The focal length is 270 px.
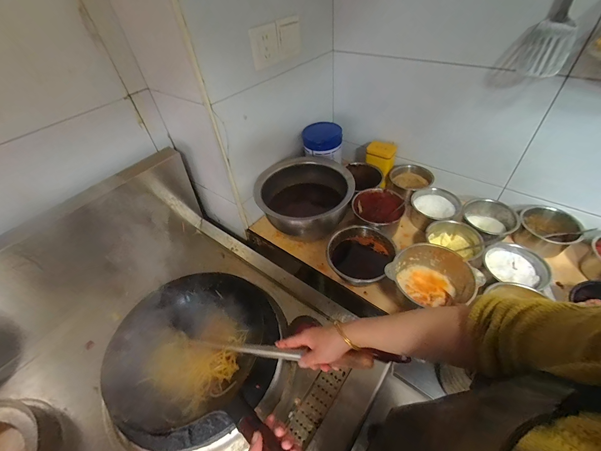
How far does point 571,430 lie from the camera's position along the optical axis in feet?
0.582

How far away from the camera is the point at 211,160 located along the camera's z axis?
77.1cm

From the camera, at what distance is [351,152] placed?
1088mm

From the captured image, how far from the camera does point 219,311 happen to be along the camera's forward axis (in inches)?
28.12

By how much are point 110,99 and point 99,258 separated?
0.444m

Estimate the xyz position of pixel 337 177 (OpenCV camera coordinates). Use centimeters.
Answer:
(11.7, -15.2, 86.6)

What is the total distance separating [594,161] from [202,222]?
116.9 centimetres

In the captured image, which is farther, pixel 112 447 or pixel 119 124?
pixel 119 124

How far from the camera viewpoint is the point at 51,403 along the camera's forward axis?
2.143ft

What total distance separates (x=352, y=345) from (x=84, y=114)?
802mm

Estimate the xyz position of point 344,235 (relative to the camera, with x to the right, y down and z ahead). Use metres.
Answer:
(0.128, 0.029, 0.796)

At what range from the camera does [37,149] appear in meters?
0.619

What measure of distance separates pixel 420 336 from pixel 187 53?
67.2 centimetres

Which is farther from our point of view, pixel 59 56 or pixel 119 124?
pixel 119 124

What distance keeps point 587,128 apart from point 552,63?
20.8cm

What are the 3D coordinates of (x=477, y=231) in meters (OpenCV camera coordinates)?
(0.473, 0.015, 0.729)

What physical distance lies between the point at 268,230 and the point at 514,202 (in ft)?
2.433

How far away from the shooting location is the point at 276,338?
632mm

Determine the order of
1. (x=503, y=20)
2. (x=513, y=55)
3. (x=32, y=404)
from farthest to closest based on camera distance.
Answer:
(x=32, y=404)
(x=513, y=55)
(x=503, y=20)

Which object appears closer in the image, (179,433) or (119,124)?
(179,433)

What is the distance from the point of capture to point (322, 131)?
0.917m

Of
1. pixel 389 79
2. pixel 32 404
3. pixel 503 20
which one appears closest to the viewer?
pixel 503 20

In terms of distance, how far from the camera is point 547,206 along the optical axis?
0.750 meters
